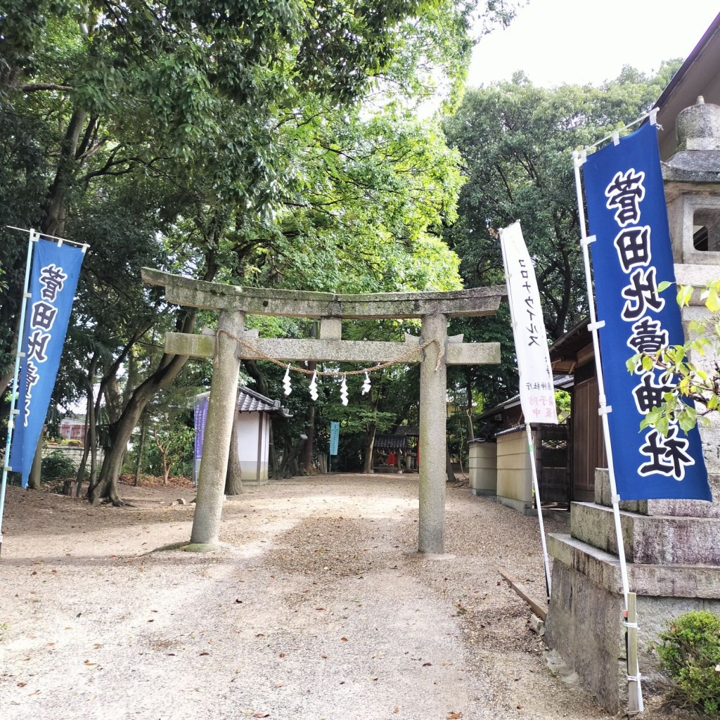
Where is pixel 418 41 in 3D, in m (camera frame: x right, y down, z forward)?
(1.33, -7.21, 14.15)

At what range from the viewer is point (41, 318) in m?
7.94

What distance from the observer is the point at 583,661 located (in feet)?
13.8

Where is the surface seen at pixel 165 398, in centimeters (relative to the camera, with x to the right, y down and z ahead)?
(-687, 135, 2206)

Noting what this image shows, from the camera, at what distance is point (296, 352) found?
9492 mm

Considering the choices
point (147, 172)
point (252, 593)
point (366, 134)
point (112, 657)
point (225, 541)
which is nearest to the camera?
point (112, 657)

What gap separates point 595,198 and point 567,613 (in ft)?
9.86

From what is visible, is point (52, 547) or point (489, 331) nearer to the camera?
point (52, 547)

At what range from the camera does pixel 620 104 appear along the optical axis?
70.6 ft

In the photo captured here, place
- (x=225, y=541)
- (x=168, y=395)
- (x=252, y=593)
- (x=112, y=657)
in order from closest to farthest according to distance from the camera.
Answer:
(x=112, y=657) < (x=252, y=593) < (x=225, y=541) < (x=168, y=395)

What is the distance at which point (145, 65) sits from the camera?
741 centimetres

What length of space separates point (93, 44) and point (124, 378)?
1667 cm

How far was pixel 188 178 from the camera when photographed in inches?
368

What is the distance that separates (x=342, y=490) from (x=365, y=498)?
8.04ft

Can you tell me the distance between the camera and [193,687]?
14.3 ft

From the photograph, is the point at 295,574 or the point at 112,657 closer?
the point at 112,657

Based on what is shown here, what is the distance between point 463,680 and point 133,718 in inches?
88.6

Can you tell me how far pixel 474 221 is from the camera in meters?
23.1

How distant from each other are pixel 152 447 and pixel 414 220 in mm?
17321

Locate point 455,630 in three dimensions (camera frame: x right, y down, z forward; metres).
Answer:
(0.88, 2.49, 5.75)

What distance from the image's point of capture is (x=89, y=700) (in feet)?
13.4

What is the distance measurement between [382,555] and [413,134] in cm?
947

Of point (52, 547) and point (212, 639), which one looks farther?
point (52, 547)
